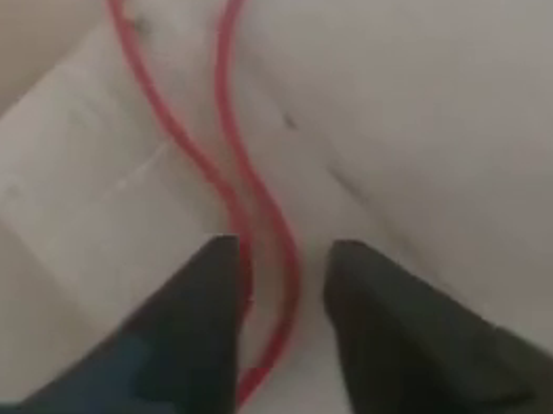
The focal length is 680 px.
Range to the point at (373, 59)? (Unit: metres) 0.096
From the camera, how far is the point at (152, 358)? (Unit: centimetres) 6.9
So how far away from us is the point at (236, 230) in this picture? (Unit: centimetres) 9.7
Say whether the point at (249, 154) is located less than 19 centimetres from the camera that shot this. yep
